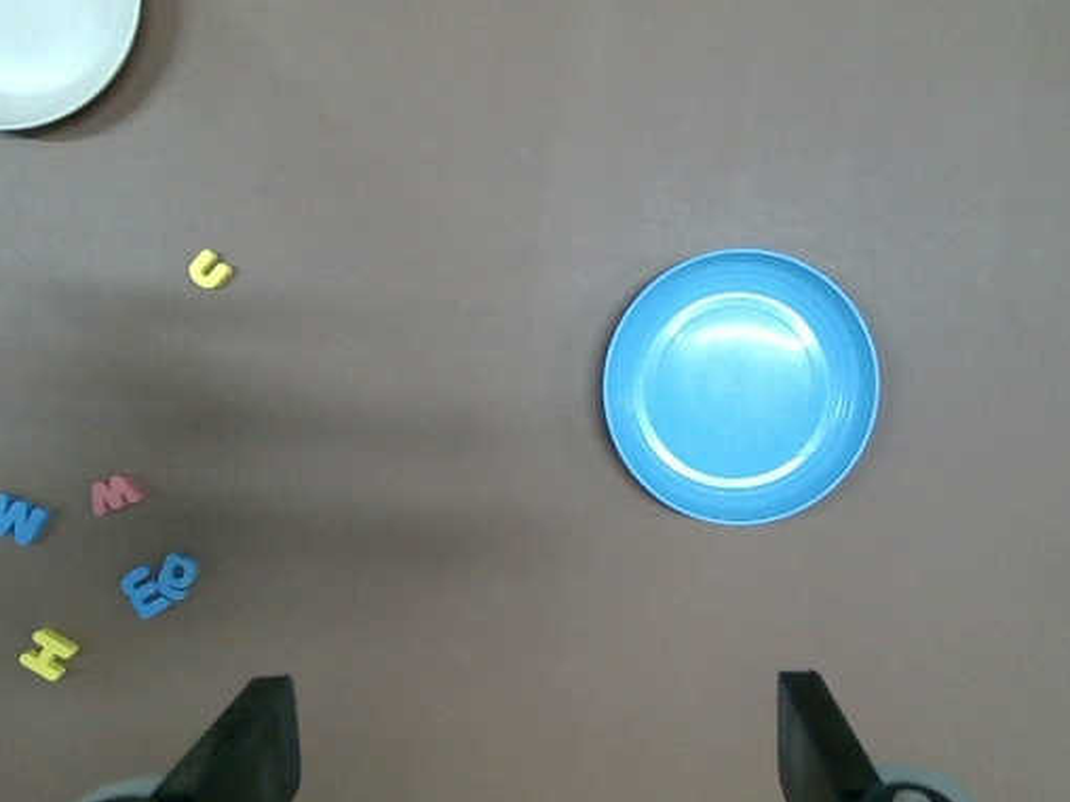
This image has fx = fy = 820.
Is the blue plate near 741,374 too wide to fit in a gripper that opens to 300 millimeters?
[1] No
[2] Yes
[1] No
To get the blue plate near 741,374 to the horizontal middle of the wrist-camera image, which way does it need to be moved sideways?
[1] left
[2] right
[1] left
